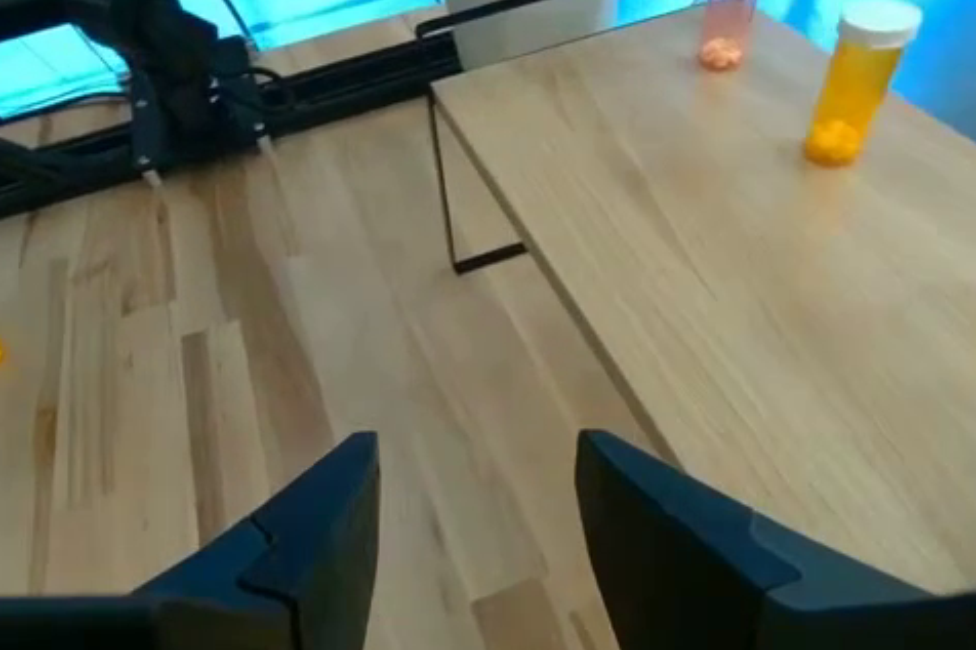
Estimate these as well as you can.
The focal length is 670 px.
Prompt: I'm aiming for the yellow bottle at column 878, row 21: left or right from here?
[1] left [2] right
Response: [2] right

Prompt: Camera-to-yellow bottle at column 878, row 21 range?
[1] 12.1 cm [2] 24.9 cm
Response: [2] 24.9 cm

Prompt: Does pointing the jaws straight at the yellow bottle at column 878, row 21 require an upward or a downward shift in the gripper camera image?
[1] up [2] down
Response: [1] up

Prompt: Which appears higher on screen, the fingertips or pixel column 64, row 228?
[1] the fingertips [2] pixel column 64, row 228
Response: [2] pixel column 64, row 228

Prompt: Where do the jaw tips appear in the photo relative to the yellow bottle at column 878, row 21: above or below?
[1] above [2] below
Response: [2] below

